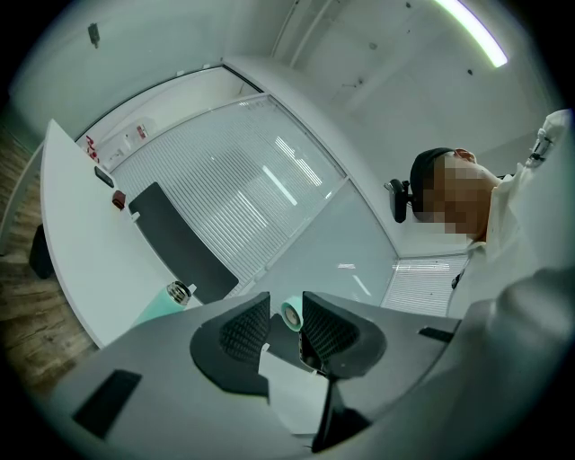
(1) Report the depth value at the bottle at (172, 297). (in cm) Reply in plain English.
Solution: About 22 cm.
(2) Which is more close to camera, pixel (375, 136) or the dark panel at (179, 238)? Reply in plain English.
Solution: The nearer one is the dark panel at (179, 238).
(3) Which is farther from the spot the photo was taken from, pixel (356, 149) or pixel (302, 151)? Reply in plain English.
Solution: The more distant is pixel (356, 149).
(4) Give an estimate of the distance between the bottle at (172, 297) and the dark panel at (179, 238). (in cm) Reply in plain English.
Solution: approx 58 cm
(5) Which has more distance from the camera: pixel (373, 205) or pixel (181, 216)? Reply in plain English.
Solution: Pixel (373, 205) is more distant.
